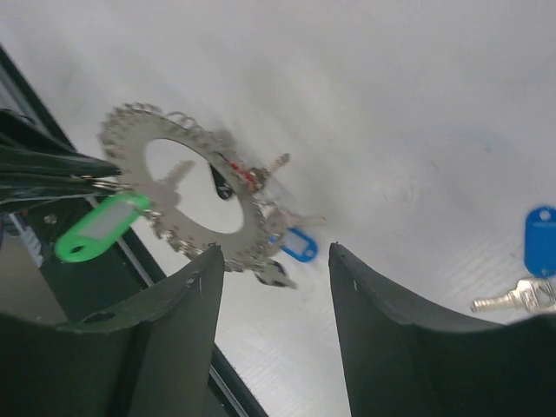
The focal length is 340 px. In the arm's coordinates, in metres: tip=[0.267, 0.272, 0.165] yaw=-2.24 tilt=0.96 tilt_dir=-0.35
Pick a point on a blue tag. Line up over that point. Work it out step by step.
Blue tag: at (539, 258)
Spot straight below the gripper: (350, 234)
Gap right in the picture ≈ 0.131 m
Gap up in the picture ≈ -0.015 m
Picture right, in the arm's axes = (cos(yaw), sin(yaw)) = (cos(-2.24), sin(-2.24)) = (-0.620, -0.784)
Picture up, in the arm's axes = (-sin(yaw), cos(yaw)) = (0.784, -0.620)
Move = gap right · picture right + gap up · picture up = 0.131 · (-0.620, -0.784) + (-0.015) · (0.784, -0.620) = (-0.093, -0.093) m
New position = tip + move = (0.267, 0.272) + (-0.093, -0.093) = (0.174, 0.179) m
Length of the move = √((-0.093)² + (-0.093)²) = 0.132 m
Lined up before moving (within 0.02 m)? 0.132 ≥ 0.02, so no
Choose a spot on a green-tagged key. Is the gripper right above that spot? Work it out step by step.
Green-tagged key: at (91, 236)
Spot straight below the gripper: (350, 234)
Gap right in the picture ≈ -0.068 m
Gap up in the picture ≈ 0.007 m
Picture right, in the arm's axes = (cos(yaw), sin(yaw)) = (cos(-2.24), sin(-2.24)) = (-0.620, -0.784)
Picture up, in the arm's axes = (-sin(yaw), cos(yaw)) = (0.784, -0.620)
Move = gap right · picture right + gap up · picture up = -0.068 · (-0.620, -0.784) + 0.007 · (0.784, -0.620) = (0.048, 0.049) m
New position = tip + move = (0.267, 0.272) + (0.048, 0.049) = (0.315, 0.321) m
Length of the move = √(0.048² + 0.049²) = 0.069 m
Lined up (within 0.02 m)? 0.069 ≥ 0.02, so no
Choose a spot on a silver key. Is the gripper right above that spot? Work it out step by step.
Silver key: at (533, 294)
Spot straight below the gripper: (350, 234)
Gap right in the picture ≈ 0.128 m
Gap up in the picture ≈ -0.041 m
Picture right, in the arm's axes = (cos(yaw), sin(yaw)) = (cos(-2.24), sin(-2.24)) = (-0.620, -0.784)
Picture up, in the arm's axes = (-sin(yaw), cos(yaw)) = (0.784, -0.620)
Move = gap right · picture right + gap up · picture up = 0.128 · (-0.620, -0.784) + (-0.041) · (0.784, -0.620) = (-0.112, -0.075) m
New position = tip + move = (0.267, 0.272) + (-0.112, -0.075) = (0.155, 0.197) m
Length of the move = √((-0.112)² + (-0.075)²) = 0.135 m
Lined up (within 0.02 m)? 0.135 ≥ 0.02, so no
